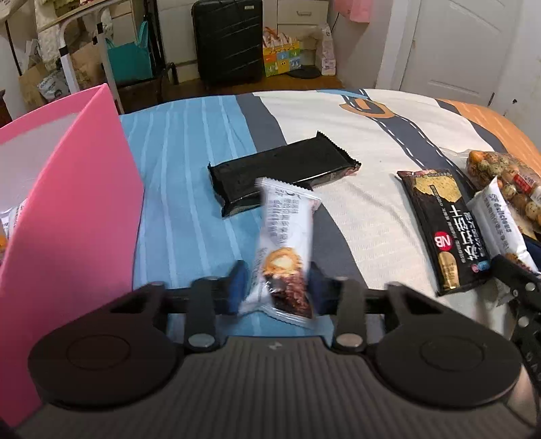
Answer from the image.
Which of the point at (222, 283) and the point at (469, 160) is the camera farther from?
The point at (469, 160).
distance camera the point at (422, 197)
Round it.
Approx. 18 centimeters.
Depth estimate for the point at (346, 224), please. Round it.
Approx. 19 centimeters.
How far is the point at (257, 244) from me, looking through this camera? Round it.
Approx. 17 centimeters.
Which one's further back, the point at (351, 97) or the point at (469, 95)?
The point at (469, 95).
Let me check the distance from the point at (469, 95) to the point at (222, 283). Round it.
Approx. 169 centimeters.
